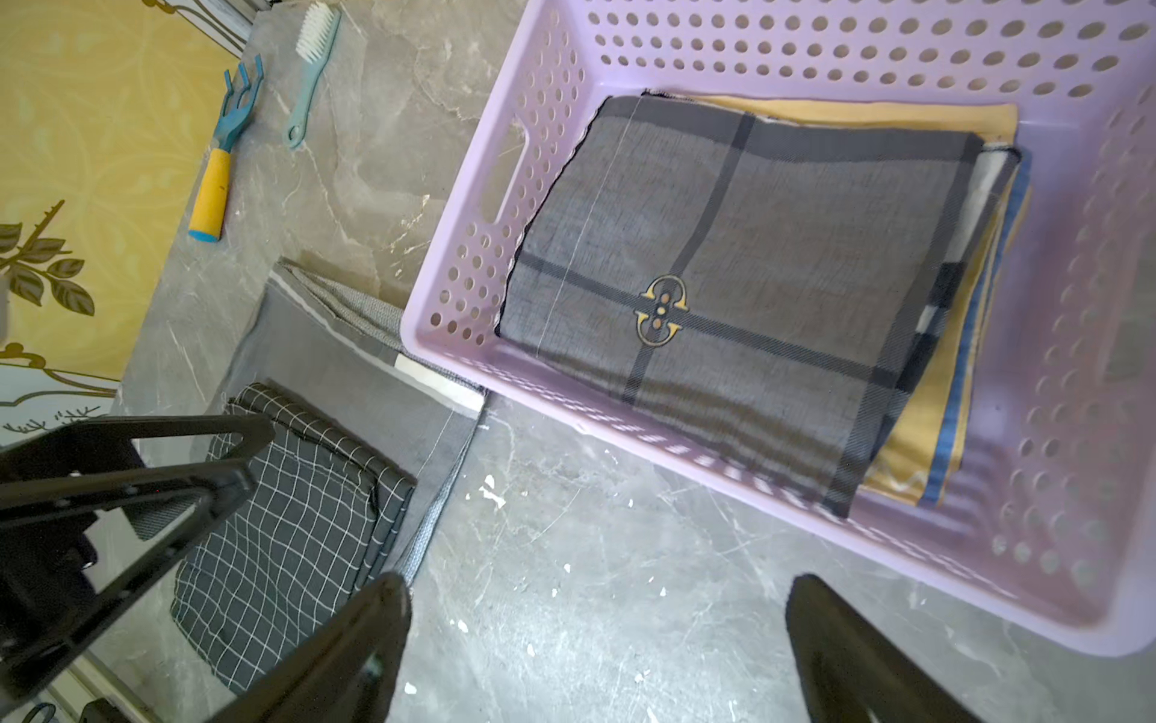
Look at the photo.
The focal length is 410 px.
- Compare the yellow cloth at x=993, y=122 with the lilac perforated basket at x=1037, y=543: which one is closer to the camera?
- The lilac perforated basket
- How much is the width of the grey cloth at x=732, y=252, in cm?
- ~21.8 centimeters
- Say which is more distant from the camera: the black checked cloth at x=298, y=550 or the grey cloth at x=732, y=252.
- The black checked cloth
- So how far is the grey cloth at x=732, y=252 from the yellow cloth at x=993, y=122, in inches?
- ~6.3 inches
